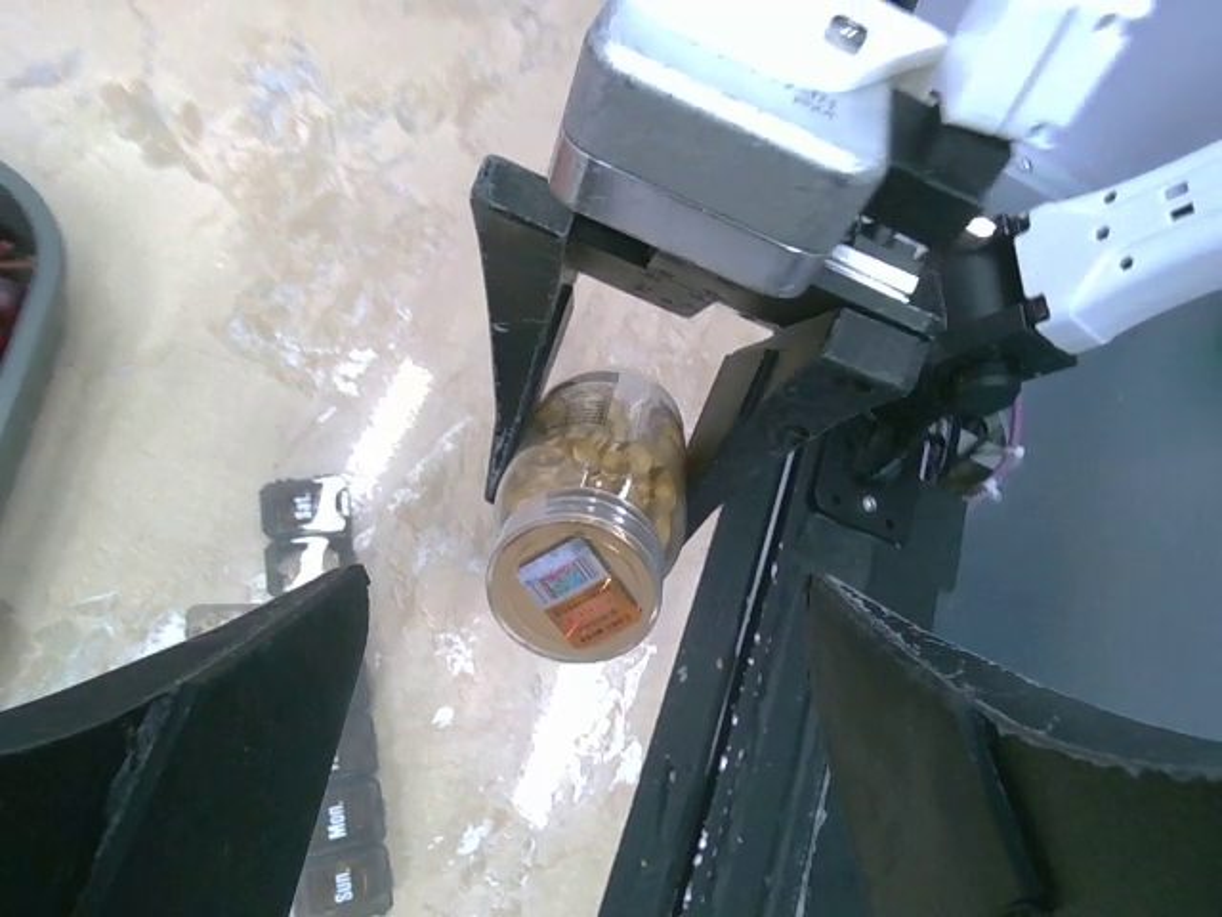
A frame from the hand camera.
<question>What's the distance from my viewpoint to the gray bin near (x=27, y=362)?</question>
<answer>about 30.3 centimeters</answer>
